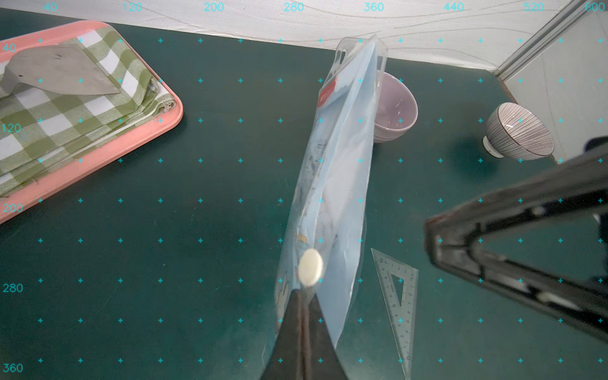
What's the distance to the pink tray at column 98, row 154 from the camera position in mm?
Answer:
approx. 247 mm
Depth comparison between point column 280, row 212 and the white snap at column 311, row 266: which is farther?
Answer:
point column 280, row 212
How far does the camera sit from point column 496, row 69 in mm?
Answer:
approx. 570 mm
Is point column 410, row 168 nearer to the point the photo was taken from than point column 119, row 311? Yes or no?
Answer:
no
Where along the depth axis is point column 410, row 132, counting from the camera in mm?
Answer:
approx. 389 mm
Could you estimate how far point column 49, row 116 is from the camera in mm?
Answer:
approx. 249 mm
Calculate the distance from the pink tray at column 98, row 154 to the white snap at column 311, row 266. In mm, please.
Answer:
approx. 300 mm
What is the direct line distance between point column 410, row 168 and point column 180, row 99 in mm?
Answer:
approx. 371 mm
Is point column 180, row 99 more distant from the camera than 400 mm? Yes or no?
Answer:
no
